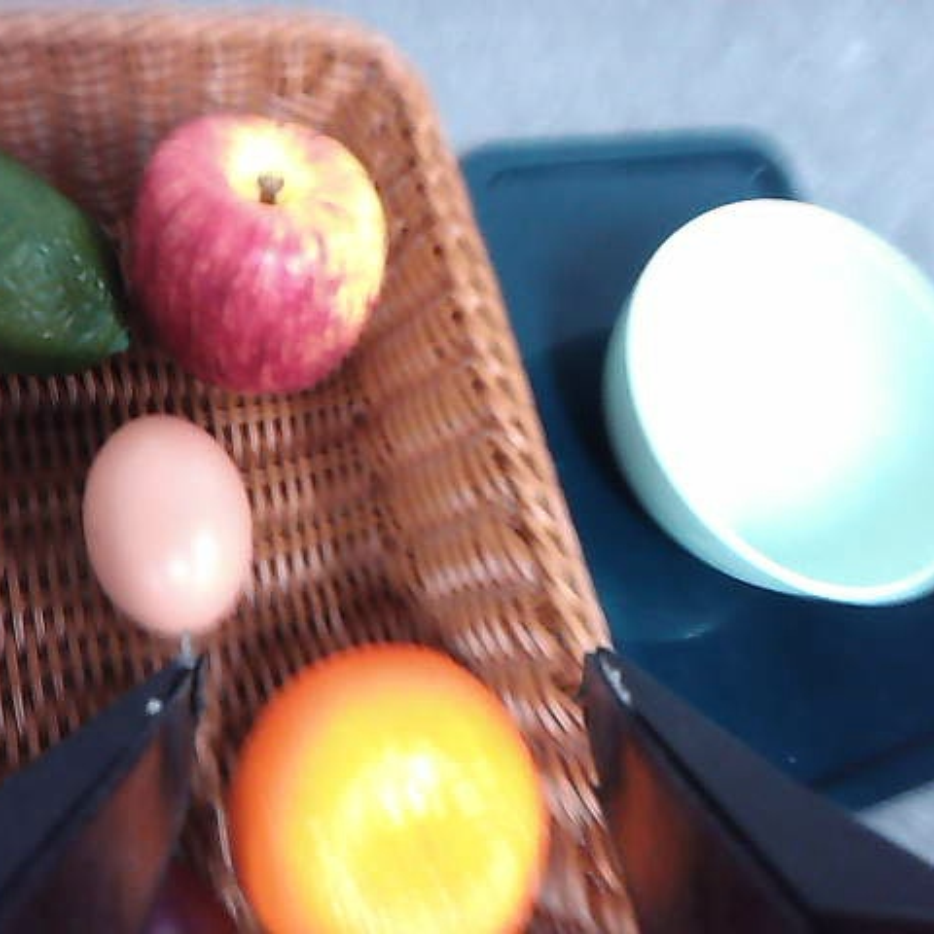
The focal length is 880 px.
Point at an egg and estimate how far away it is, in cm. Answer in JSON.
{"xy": [168, 514], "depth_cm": 22.7}
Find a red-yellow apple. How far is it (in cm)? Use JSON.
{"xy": [257, 251], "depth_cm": 22.2}
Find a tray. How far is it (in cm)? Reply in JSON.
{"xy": [868, 701], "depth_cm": 33.1}
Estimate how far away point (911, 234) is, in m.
0.41
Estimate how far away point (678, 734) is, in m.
0.10
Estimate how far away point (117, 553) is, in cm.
22.6
